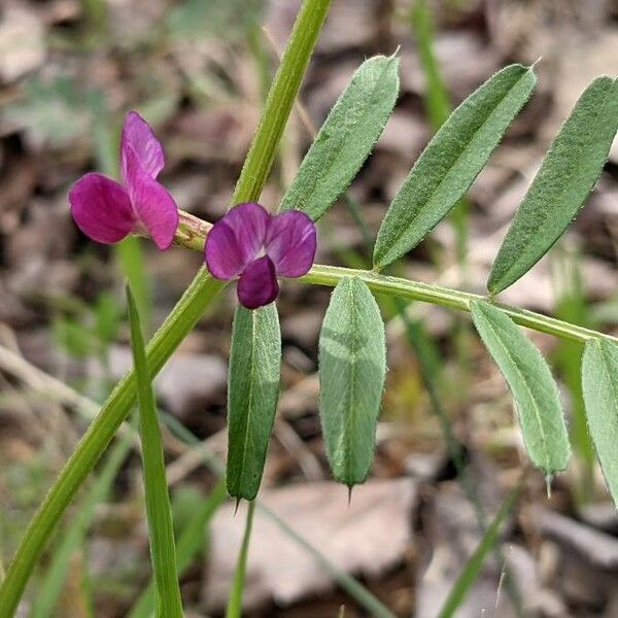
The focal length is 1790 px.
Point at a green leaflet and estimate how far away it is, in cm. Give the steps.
Pixel: (350, 379)
Opposite edges: (350, 486), (354, 278)
Size in pixels = √((354 − 350)² + (486 − 278)²) = 208 px
True size ≈ 2.2 cm
Depth = focal length × true size / size in pixels = 1790 × 2.2 / 208 = 18.9 cm
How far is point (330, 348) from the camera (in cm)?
18.9
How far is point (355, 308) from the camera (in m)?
0.193
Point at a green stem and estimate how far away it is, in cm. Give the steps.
Pixel: (449, 301)
Opposite edges: (310, 270), (616, 338)
Size in pixels = √((616 − 310)² + (338 − 270)²) = 313 px
True size ≈ 3.4 cm
Depth = focal length × true size / size in pixels = 1790 × 3.4 / 313 = 19.4 cm
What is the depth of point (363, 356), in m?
0.188
